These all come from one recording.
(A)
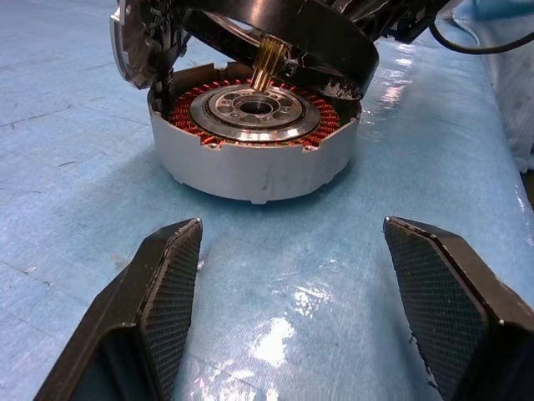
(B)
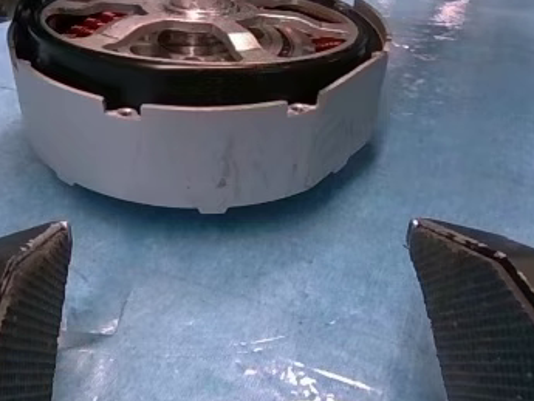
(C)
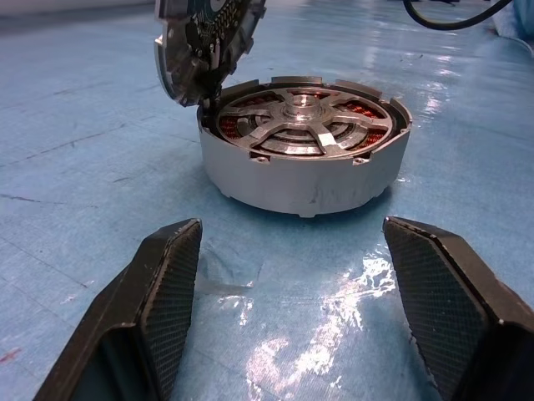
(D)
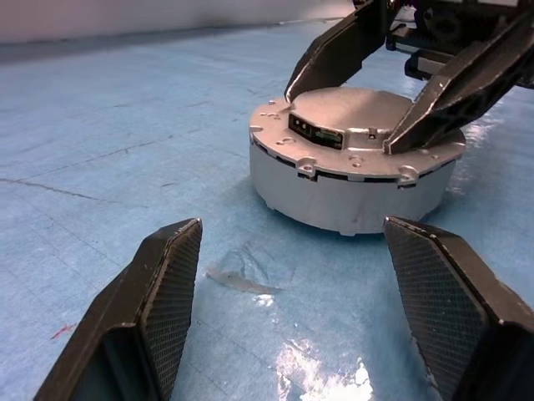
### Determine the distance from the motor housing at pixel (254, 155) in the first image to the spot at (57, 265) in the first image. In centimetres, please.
7.4 cm

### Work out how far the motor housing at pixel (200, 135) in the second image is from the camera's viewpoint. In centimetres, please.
12.1 cm

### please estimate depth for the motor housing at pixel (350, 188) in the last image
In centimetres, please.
11.5 cm

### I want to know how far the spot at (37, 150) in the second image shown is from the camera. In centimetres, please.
14.0 cm

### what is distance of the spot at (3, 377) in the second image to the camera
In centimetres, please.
7.0 cm

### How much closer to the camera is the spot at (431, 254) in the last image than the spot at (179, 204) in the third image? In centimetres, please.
5.9 cm

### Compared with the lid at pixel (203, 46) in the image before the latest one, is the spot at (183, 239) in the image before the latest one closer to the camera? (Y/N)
Y

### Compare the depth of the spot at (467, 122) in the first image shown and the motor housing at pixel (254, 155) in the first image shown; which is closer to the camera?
the motor housing at pixel (254, 155) in the first image shown

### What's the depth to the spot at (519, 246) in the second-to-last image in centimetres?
12.2 cm

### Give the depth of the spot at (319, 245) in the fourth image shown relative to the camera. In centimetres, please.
13.0 cm

